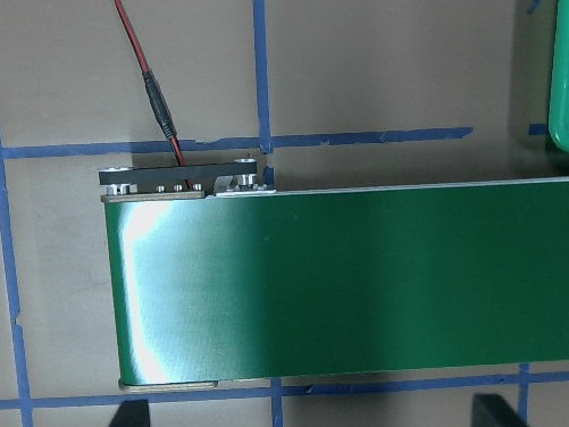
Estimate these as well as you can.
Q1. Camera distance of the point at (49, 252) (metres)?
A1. Approximately 0.479 m

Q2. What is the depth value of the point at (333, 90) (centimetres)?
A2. Approximately 47.0 cm

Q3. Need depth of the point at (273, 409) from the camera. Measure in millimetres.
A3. Approximately 512 mm

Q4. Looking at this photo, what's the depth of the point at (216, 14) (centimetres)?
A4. Approximately 45.5 cm

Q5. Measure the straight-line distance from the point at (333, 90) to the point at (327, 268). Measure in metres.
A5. Approximately 0.162 m

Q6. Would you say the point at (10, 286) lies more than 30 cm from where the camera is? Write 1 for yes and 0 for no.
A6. 1

